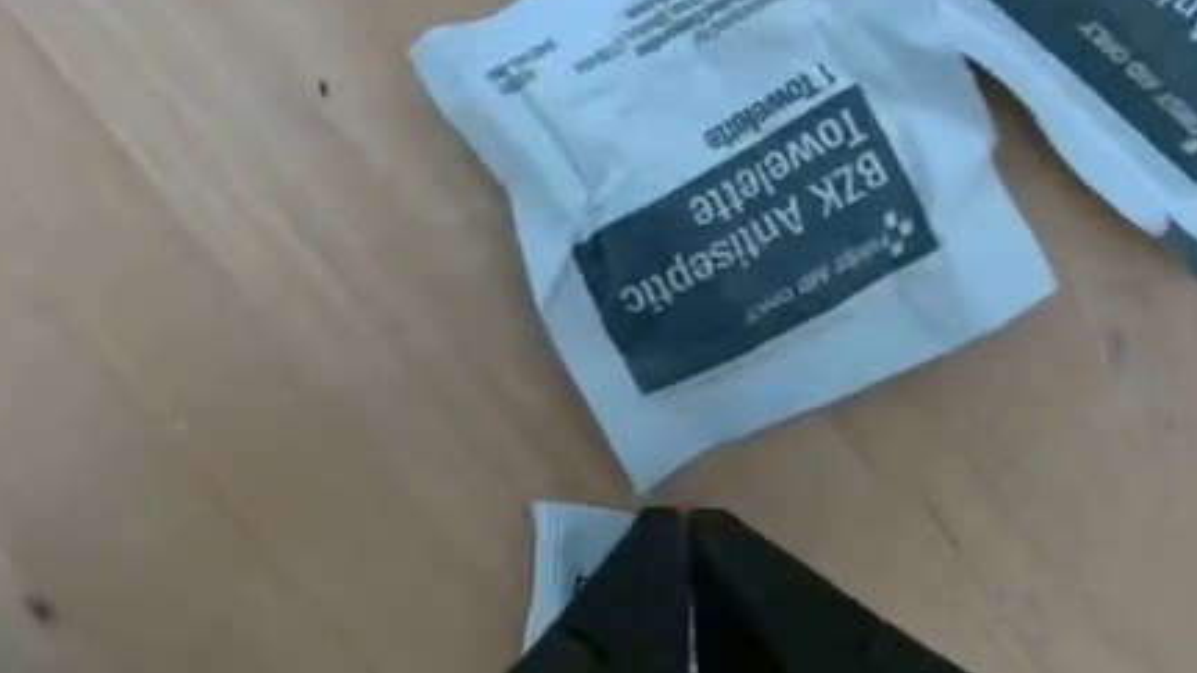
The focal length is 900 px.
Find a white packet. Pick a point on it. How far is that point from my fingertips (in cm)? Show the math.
Where the fingertips would meet: pixel (678, 540), depth: about 11.0 cm
White packet: pixel (713, 101), depth: about 8.6 cm
Ahead = object depth - fingertip depth = 8.6 - 11.0 = -2.4 cm
Right of the fingertips: about 0.1 cm
Down from the fingertips: about -4.6 cm
Total distance = sqrt(ahead^2 + right^2 + down^2) = sqrt((-2.4)^2 + 0.1^2 + (-4.6)^2) = 5.2 cm
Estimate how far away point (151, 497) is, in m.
0.097
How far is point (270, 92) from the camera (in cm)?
8.6
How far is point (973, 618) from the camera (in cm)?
10.5
